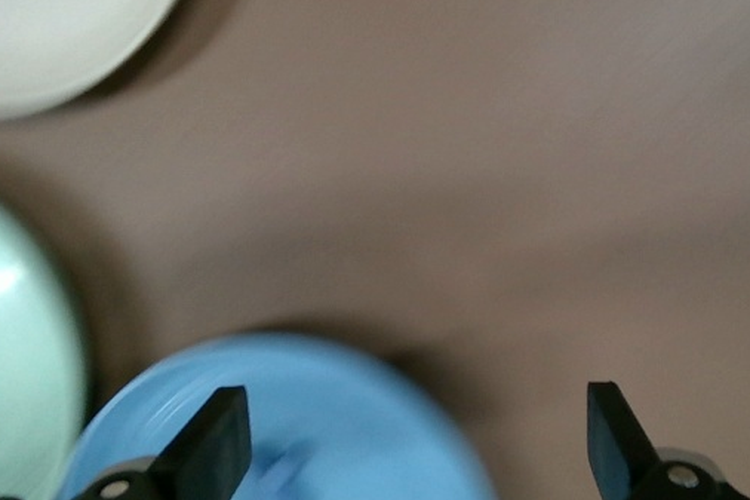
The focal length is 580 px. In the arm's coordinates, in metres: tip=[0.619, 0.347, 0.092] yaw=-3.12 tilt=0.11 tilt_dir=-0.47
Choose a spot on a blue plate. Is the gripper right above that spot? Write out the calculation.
Blue plate: at (352, 460)
Spot straight below the gripper: (454, 296)
Gap right in the picture ≈ -0.048 m
Gap up in the picture ≈ -0.074 m
Picture right, in the arm's axes = (cos(yaw), sin(yaw)) = (cos(-3.12), sin(-3.12)) = (-1.000, -0.022)
Picture up, in the arm's axes = (-sin(yaw), cos(yaw)) = (0.022, -1.000)
Move = gap right × picture right + gap up × picture up = -0.048 × (-1.000, -0.022) + (-0.074) × (0.022, -1.000) = (0.046, 0.075) m
New position = tip + move = (0.619, 0.347) + (0.046, 0.075) = (0.665, 0.422) m
Distance to move = √(0.046² + 0.075²) = 0.088 m
Lined up (within 0.02 m)? 0.088 ≥ 0.02, so no
